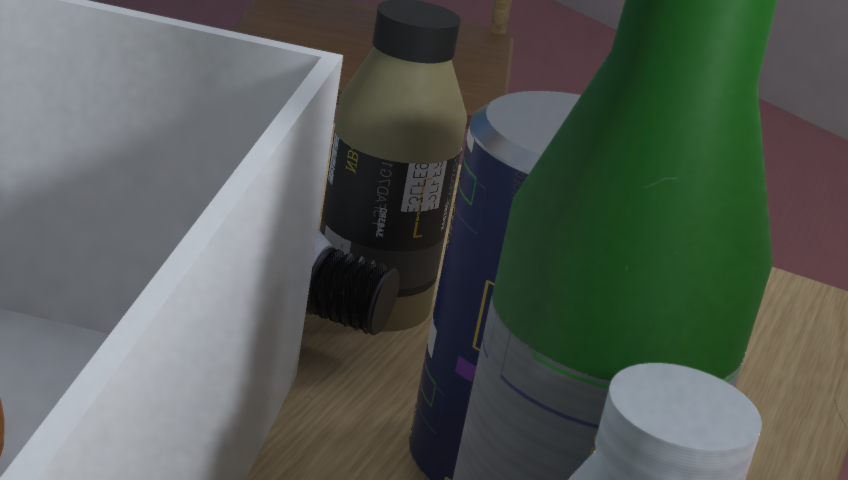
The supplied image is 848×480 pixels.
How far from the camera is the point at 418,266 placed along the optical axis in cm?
52.9

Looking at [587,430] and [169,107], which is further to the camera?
[169,107]

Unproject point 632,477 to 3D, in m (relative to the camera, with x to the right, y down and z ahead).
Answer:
(0.040, 0.045, 0.270)

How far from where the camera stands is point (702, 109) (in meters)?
0.291

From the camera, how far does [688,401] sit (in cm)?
27.7

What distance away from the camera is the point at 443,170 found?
0.515m

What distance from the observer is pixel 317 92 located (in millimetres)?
416

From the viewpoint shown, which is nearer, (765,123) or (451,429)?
(451,429)

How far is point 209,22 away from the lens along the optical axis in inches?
141.95

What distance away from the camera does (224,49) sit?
44.7 cm

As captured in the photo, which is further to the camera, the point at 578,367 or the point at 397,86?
the point at 397,86

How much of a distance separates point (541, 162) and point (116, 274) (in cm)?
21.9

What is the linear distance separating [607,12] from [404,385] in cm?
374.5

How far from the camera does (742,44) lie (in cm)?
28.8

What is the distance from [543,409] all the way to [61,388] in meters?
0.209

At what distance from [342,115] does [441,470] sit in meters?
0.139

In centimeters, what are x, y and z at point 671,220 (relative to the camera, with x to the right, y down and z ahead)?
(5.1, -0.4, 29.3)
